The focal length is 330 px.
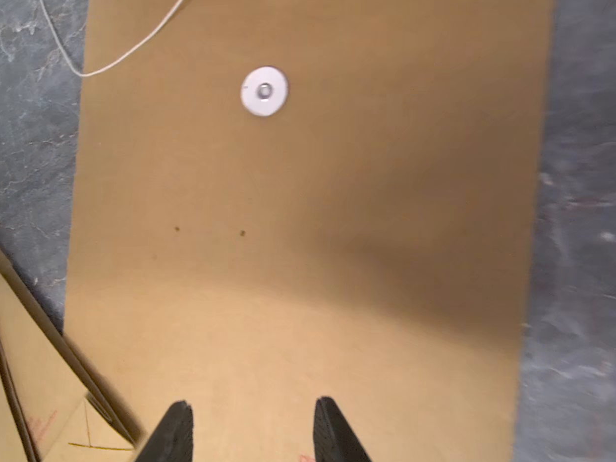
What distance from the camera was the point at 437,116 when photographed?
0.16 metres

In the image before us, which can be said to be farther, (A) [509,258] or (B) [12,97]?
(B) [12,97]

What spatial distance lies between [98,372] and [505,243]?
0.747 ft

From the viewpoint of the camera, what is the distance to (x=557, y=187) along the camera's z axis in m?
0.16

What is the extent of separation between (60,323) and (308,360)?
0.536ft

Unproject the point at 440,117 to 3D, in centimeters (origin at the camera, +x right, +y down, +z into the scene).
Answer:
(5.8, -4.7, 16.3)

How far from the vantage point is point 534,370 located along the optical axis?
0.504ft

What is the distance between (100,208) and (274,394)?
0.15 m

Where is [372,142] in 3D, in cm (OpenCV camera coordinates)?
(2.9, -3.9, 16.8)

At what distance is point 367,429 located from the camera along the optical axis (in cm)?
16.1

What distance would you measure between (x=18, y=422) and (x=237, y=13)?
27.4cm

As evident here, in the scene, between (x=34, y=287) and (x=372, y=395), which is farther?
(x=34, y=287)

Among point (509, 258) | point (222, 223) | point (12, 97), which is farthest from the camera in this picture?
point (12, 97)

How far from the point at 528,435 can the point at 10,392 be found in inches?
11.42

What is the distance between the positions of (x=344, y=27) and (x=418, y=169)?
0.07 meters

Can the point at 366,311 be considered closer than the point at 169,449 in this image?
No

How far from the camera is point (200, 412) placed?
175 millimetres

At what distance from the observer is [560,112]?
158mm

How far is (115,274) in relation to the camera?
0.19m

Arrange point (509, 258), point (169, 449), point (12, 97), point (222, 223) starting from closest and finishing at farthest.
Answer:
point (169, 449), point (509, 258), point (222, 223), point (12, 97)

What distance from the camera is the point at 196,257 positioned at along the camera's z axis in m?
0.18

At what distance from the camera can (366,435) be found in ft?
0.53

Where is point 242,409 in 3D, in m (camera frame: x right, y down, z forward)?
(-0.036, 0.089, 0.172)
